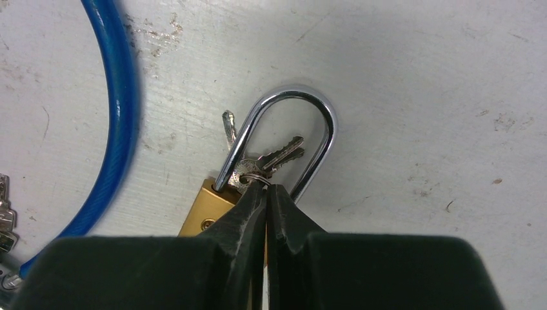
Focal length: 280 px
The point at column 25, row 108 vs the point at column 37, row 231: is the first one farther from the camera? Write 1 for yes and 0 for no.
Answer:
0
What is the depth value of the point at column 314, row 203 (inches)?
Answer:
6.6
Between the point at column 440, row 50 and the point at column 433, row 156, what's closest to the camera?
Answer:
point at column 440, row 50
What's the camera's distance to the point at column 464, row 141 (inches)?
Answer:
5.9
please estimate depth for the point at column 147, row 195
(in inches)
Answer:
6.5
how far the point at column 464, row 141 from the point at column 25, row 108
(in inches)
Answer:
9.2
